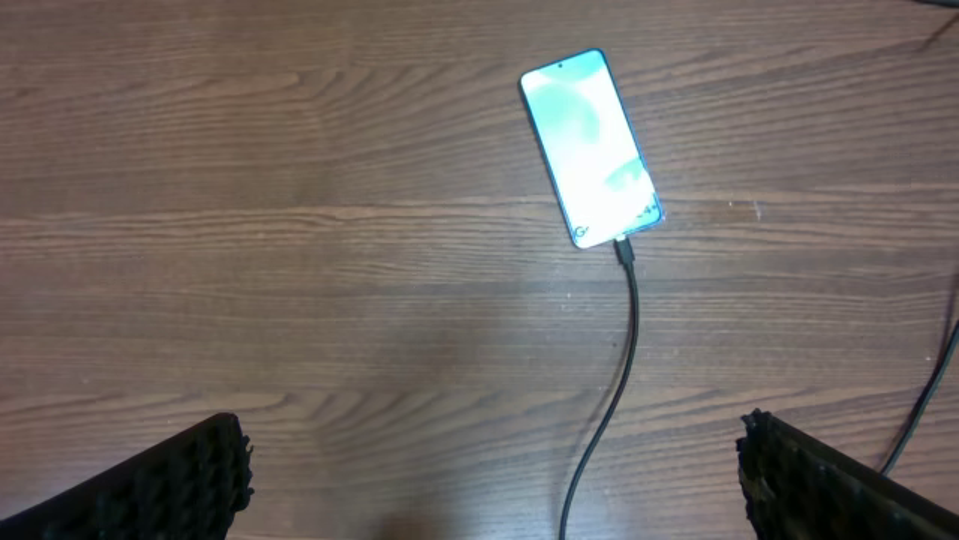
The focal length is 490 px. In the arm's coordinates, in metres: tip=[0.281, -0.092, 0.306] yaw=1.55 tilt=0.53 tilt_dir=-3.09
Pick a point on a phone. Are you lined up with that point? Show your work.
Phone: pixel (610, 207)
Spot straight below the gripper: (496, 340)
Offset right in the picture ≈ 0.094 m
Offset up in the picture ≈ 0.110 m
Picture right, in the arm's axes = (cos(yaw), sin(yaw)) = (cos(1.55), sin(1.55)) = (0.021, 1.000)
Picture up, in the arm's axes = (-sin(yaw), cos(yaw)) = (-1.000, 0.021)
Move = offset right × picture right + offset up × picture up = 0.094 × (0.021, 1.000) + 0.110 × (-1.000, 0.021) = (-0.108, 0.096) m
Target = tip + move = (0.281, -0.092) + (-0.108, 0.096) = (0.173, 0.004) m
Length of the move = √((-0.108)² + 0.096²) = 0.144 m
Lined up (within 0.02 m)? 0.144 ≥ 0.02, so no
